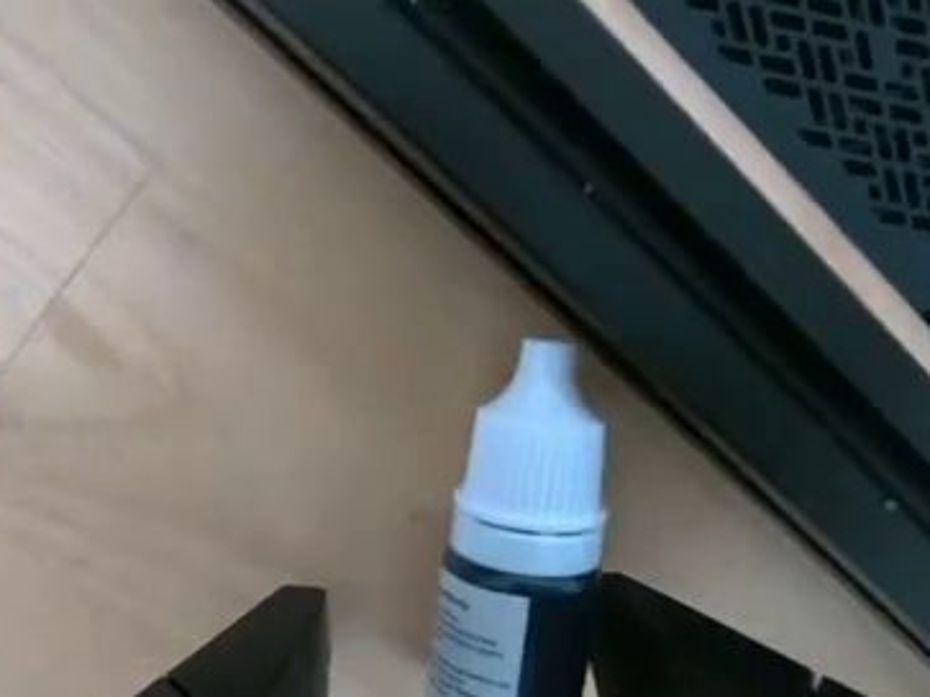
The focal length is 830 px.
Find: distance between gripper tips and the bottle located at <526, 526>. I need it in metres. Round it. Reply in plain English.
The straight-line distance between the gripper tips and the bottle located at <526, 526> is 0.02 m.
